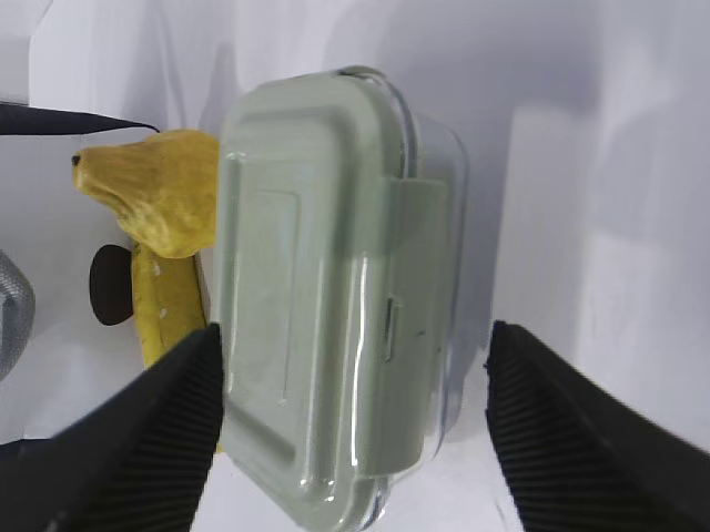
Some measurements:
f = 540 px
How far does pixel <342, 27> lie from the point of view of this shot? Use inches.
9.6 inches
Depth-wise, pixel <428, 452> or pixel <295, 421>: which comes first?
pixel <295, 421>
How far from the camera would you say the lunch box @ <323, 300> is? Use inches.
6.2 inches
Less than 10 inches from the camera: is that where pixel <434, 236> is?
yes
